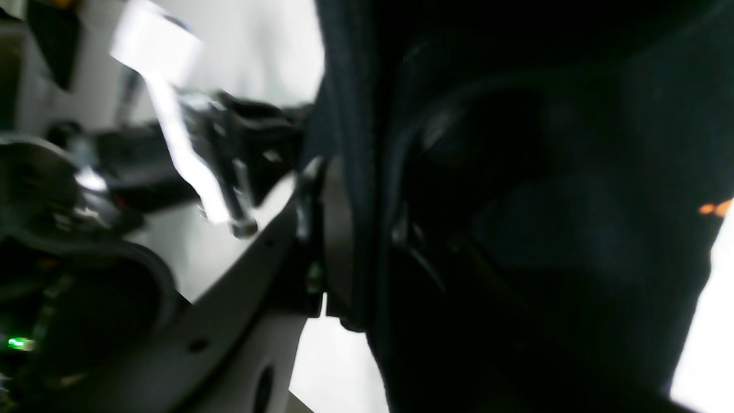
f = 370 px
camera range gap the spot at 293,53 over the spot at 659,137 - 6.3 inches.
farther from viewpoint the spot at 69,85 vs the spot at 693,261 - The spot at 69,85.
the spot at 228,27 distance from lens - 14.2 inches.
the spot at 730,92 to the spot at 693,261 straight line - 2.5 inches.
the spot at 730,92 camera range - 5.4 inches.
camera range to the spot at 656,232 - 5.7 inches.
